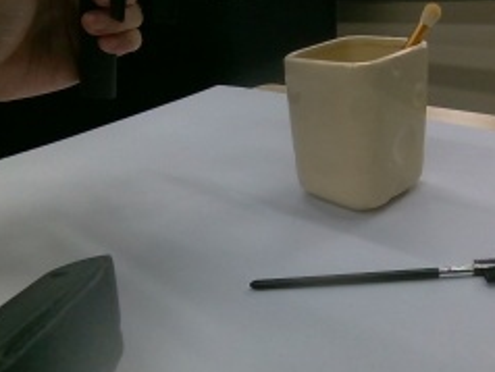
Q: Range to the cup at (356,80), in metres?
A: It's roughly 0.28 m from the lens.
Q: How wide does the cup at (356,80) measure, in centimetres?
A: Looks like 10 cm.
